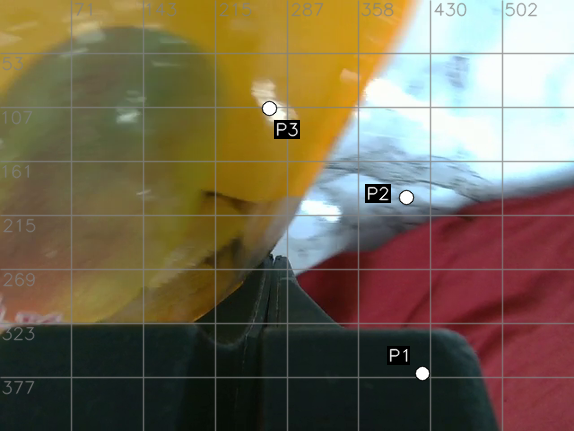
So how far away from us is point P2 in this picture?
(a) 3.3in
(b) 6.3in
b
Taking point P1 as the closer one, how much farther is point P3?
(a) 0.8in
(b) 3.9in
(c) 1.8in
b
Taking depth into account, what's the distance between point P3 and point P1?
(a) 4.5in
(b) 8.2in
a
